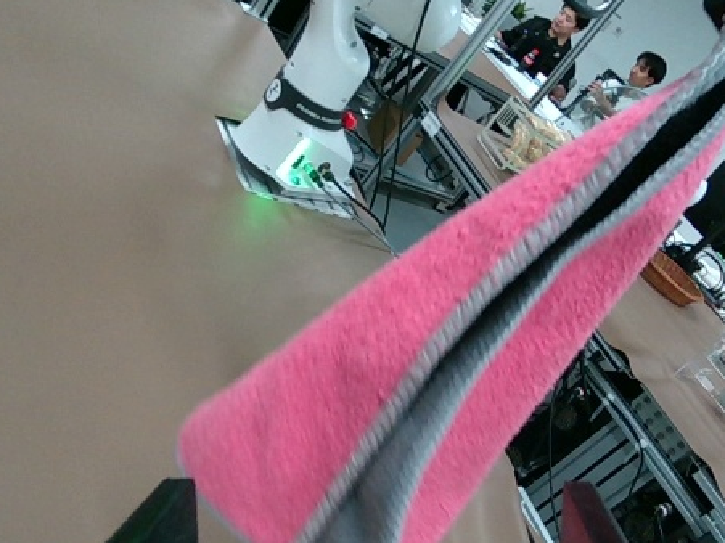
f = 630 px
how much the gripper must go left-right, up-down and front-back for touching the towel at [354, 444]?
0.008 m left / 0.011 m up / 0.007 m forward
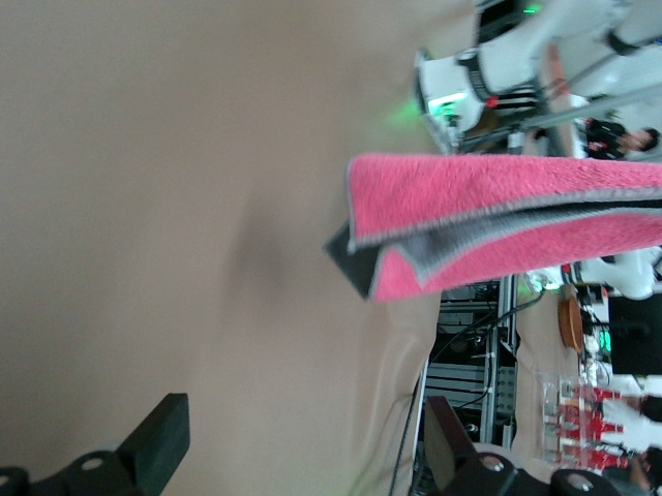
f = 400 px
how much the gripper must go left-right, up-down and front-back for touching the towel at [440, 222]?
0.090 m right / 0.072 m up / 0.144 m forward
